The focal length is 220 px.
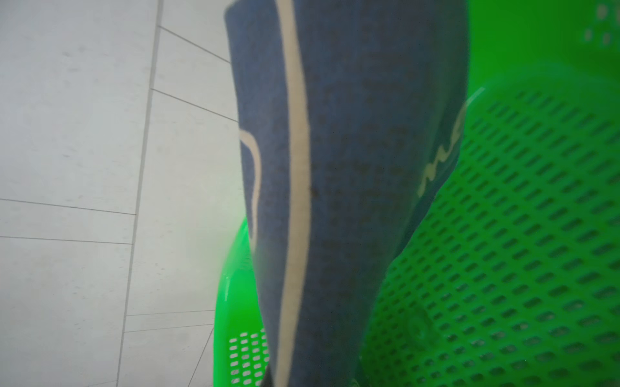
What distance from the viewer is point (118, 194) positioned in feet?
0.629

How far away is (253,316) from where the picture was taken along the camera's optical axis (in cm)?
25.9

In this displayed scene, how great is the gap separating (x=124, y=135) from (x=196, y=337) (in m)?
0.316

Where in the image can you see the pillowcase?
[352,167]

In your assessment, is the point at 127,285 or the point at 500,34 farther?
the point at 127,285

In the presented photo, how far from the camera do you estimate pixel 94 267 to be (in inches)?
8.83

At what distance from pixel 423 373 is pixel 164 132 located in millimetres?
251

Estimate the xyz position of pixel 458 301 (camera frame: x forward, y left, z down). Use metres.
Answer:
(0.135, -0.098, 0.058)

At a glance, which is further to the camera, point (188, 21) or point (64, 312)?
point (64, 312)

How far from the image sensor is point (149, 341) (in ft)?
1.049

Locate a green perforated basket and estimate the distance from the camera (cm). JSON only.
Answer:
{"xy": [520, 234], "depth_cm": 11.8}

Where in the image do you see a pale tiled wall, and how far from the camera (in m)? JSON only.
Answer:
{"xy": [83, 133], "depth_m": 0.158}

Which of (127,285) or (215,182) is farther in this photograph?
(127,285)

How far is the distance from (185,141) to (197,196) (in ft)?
0.178

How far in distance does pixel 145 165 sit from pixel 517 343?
27.3 centimetres

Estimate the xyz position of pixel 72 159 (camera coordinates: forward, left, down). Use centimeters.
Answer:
(16.5, 17.5, -3.0)

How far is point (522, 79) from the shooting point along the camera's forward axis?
0.126 metres

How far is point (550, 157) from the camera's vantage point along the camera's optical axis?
0.114m

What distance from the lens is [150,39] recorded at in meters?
0.141

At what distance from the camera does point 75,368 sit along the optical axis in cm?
29.9
